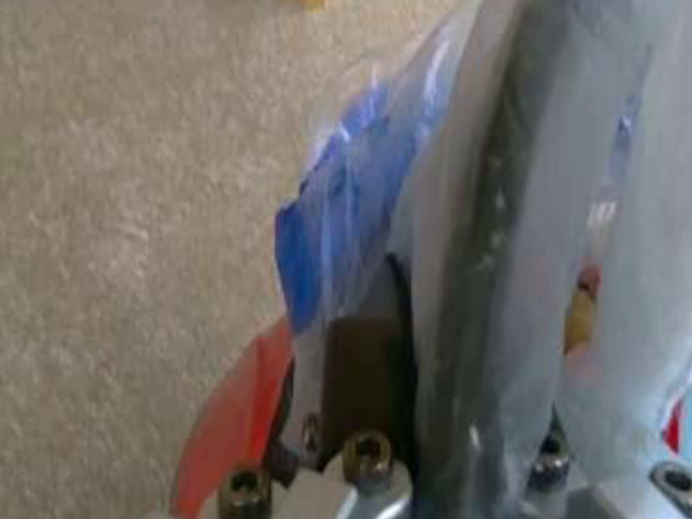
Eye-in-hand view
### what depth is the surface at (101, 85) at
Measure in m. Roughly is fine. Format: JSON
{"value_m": 0.50}

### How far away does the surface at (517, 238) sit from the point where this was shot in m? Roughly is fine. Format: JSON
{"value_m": 0.09}

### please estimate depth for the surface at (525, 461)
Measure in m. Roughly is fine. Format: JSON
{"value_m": 0.09}

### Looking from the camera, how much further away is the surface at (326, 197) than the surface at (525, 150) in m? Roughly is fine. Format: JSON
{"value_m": 0.06}

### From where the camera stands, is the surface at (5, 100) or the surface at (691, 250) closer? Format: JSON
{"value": "surface at (691, 250)"}

